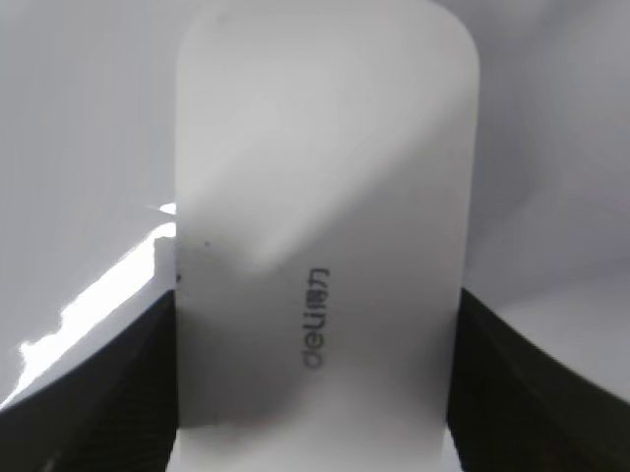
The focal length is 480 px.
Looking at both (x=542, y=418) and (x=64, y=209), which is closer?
(x=542, y=418)

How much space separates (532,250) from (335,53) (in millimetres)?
84

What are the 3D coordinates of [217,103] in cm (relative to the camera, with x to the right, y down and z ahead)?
(-2.0, -2.3, 9.6)

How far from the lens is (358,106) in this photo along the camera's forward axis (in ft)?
0.318

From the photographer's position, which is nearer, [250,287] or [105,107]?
[250,287]

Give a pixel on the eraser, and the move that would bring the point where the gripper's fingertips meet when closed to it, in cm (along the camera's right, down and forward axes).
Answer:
(320, 197), offset (0.2, -3.0, -2.3)

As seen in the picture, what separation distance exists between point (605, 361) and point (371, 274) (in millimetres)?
93

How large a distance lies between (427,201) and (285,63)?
0.040m

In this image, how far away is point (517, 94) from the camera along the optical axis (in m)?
0.131

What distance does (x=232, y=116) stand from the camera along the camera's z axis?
0.096 metres

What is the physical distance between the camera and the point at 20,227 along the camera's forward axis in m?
0.135

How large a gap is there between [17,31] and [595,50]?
5.94 inches

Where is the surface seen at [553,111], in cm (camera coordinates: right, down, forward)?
(6.4, -2.9, 13.2)

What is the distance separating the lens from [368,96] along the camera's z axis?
0.097 meters

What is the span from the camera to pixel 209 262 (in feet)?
0.327

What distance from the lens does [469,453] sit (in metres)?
0.099

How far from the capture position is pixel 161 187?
0.438 ft

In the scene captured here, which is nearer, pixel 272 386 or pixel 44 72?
pixel 272 386
